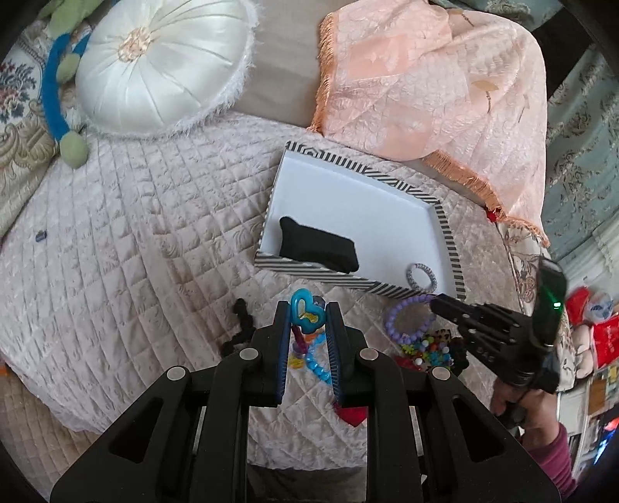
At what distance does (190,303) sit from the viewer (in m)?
0.232

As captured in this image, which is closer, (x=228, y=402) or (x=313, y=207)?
(x=228, y=402)

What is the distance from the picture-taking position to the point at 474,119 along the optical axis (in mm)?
392

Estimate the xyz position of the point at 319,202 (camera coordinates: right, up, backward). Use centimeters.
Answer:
(2.0, 7.9, -36.4)

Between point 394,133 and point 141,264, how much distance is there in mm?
537

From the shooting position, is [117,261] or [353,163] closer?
[117,261]

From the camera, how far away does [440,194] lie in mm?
528

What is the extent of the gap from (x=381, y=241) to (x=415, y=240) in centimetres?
8.3

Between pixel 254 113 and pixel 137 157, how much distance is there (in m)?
0.298

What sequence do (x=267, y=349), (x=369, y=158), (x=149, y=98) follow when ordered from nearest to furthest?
(x=267, y=349)
(x=149, y=98)
(x=369, y=158)

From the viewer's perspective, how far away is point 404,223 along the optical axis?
40.9 centimetres

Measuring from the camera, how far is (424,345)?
26.7 cm

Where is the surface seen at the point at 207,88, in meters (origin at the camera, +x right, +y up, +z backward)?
(-0.167, 0.278, -0.306)

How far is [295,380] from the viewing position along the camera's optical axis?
0.226m

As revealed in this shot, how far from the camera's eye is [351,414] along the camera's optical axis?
0.212 metres

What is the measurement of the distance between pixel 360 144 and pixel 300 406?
509 mm

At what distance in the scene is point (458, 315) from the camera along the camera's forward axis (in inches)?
8.56

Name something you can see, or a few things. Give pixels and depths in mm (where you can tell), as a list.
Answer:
- black cushion (317, 249): 276 mm
- quilt (135, 231): 248 mm
- striped tray (445, 229): 406 mm
- purple bead bracelet (409, 317)
- braided bracelet (421, 276)
